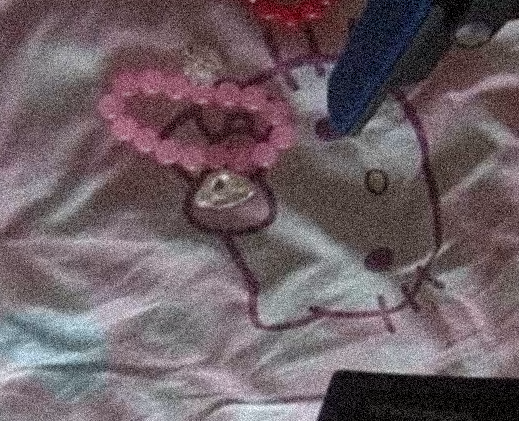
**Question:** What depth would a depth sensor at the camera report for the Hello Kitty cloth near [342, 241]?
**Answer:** Around 247 millimeters.

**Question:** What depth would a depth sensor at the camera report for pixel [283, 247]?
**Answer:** Approximately 252 millimeters.

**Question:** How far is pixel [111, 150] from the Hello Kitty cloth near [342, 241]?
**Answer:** Just about 124 millimeters.

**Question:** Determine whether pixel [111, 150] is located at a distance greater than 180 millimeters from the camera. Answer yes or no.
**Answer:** Yes.

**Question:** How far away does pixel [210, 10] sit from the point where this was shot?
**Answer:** It's about 203 millimeters away.

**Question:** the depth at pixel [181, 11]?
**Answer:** That's 202 millimeters.

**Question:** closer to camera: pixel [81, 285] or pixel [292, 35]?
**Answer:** Pixel [292, 35] is closest.

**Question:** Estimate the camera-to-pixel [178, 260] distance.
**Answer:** Approximately 252 millimeters.

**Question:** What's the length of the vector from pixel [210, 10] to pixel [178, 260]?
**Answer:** approx 128 millimeters

